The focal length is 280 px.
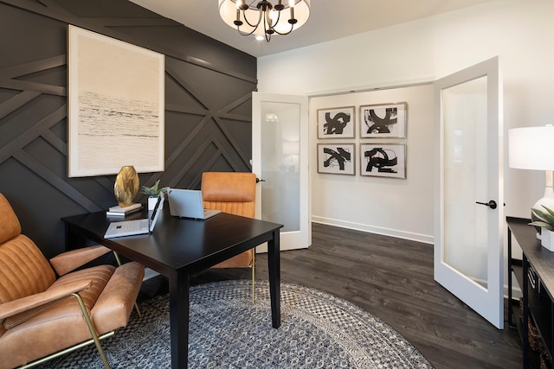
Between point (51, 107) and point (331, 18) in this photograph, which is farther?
point (331, 18)

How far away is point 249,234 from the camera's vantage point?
6.08 ft

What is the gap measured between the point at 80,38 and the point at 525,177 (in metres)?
3.94

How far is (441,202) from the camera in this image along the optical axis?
8.98ft

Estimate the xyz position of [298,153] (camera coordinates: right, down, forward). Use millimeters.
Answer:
(289, -425, 3871)

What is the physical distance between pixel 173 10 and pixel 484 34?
9.90 feet

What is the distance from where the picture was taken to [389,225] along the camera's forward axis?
4465 mm

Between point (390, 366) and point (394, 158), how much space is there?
3.23 metres

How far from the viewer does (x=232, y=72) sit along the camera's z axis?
3.84 m

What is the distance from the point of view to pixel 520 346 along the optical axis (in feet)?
6.22

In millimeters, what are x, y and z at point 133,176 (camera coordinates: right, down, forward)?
(-1281, -70, 2535)

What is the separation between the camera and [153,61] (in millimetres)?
2893

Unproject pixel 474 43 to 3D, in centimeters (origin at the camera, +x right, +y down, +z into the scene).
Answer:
(188, -134, 270)

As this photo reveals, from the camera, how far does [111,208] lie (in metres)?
2.43

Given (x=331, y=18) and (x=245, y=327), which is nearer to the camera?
(x=245, y=327)

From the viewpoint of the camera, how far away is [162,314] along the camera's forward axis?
7.42 ft

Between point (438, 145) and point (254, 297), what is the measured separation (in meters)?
2.24

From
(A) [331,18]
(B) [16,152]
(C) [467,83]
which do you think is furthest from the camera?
(A) [331,18]

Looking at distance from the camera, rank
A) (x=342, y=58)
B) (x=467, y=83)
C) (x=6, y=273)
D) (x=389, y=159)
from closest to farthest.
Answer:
(x=6, y=273)
(x=467, y=83)
(x=342, y=58)
(x=389, y=159)

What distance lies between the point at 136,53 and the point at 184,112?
0.74 m

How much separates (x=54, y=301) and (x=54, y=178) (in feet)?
4.23

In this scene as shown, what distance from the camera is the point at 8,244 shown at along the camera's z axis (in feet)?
5.69

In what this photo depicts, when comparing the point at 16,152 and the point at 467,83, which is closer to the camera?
the point at 16,152
